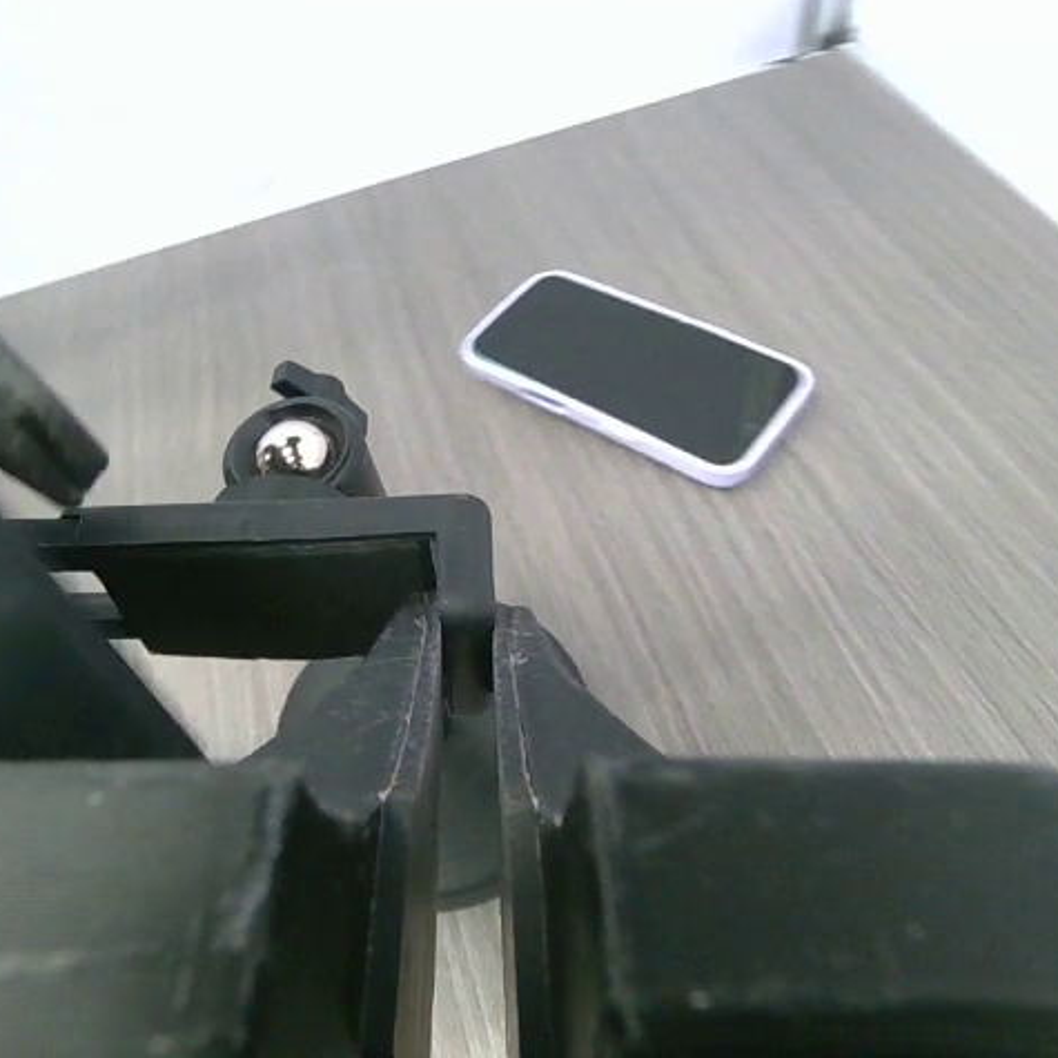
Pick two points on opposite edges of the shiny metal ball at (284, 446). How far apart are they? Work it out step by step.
Real span ≈ 1.4 cm
Opposite edges: (259, 445), (333, 448)
Span in pixels = √((333 - 259)² + (448 - 445)²) = 74 px
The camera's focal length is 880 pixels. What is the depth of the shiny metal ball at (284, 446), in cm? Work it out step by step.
Depth = focal length × real span / span in pixels = 880 × 1.4 / 74 = 16.6 cm
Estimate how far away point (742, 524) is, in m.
0.35
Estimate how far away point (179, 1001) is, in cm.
3.3
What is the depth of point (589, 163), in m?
0.52
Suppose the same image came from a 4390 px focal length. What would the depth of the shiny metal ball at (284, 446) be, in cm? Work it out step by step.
Depth = focal length × real span / span in pixels = 4390 × 1.4 / 74 = 83.1 cm
